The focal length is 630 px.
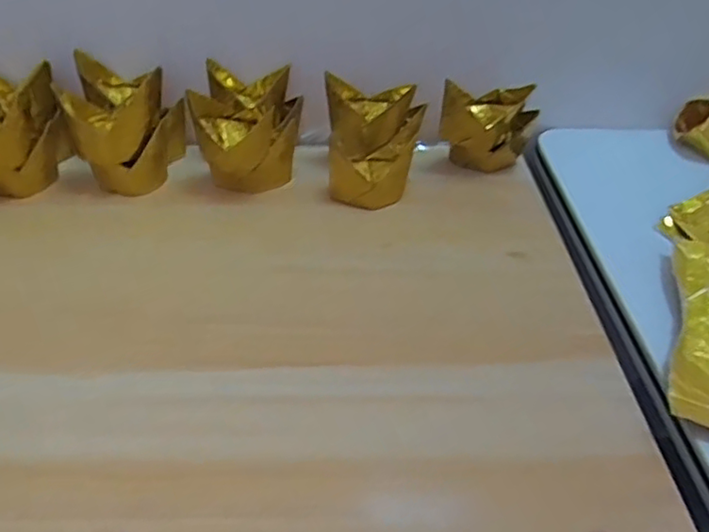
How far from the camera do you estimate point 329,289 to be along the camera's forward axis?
366mm

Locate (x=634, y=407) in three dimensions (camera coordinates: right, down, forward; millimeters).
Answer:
(138, 69, 317)

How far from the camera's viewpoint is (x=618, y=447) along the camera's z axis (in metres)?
0.30

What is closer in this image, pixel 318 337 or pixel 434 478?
pixel 434 478

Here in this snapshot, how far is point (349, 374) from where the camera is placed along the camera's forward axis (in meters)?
0.31

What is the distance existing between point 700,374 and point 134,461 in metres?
0.27

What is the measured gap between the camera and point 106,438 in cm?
27.9

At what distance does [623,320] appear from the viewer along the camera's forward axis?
1.166ft

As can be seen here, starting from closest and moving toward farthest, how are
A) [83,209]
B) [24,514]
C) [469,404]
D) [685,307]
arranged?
[24,514], [469,404], [685,307], [83,209]

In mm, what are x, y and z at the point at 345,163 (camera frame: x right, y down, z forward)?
(-6, -64, 396)

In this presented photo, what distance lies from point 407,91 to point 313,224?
0.342 feet

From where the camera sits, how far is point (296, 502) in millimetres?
266

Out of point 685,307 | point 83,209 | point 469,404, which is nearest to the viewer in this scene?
point 469,404

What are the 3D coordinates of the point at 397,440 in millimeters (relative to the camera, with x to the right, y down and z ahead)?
(19, 79, 288)

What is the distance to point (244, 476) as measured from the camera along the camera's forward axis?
27.1cm

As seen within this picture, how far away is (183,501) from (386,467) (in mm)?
88

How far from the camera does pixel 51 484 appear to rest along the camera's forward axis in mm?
262

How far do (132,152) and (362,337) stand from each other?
193 millimetres

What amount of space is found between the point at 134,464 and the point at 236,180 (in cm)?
20.3

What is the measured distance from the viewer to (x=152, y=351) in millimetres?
326

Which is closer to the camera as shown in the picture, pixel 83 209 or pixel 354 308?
pixel 354 308

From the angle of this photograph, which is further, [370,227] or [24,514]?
[370,227]

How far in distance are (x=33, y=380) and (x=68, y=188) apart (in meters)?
0.16
